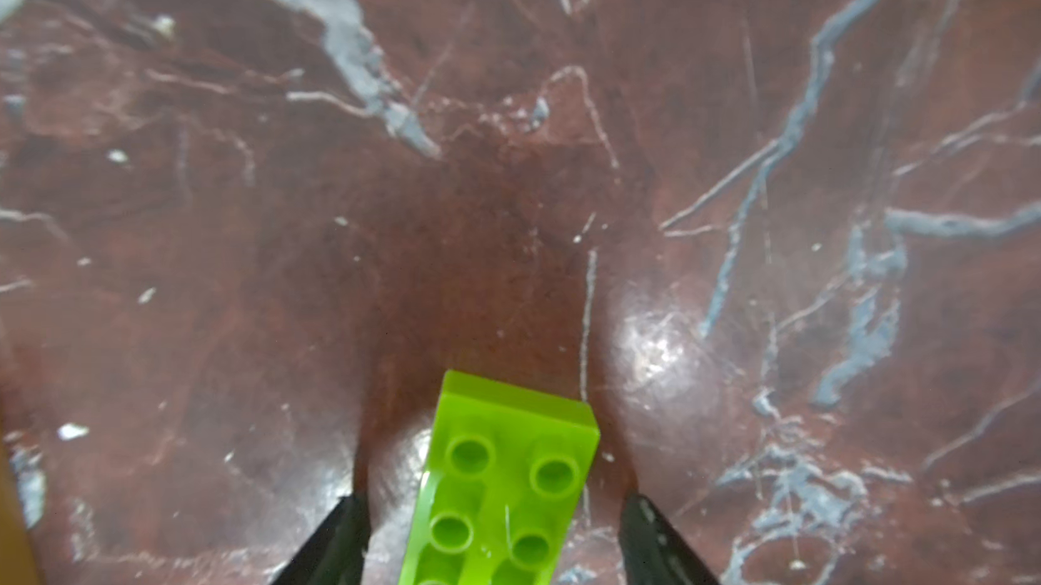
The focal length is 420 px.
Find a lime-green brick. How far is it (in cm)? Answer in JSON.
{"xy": [511, 437], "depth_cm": 8.0}
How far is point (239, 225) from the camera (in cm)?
8.2
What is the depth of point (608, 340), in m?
0.087
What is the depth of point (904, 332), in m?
0.086
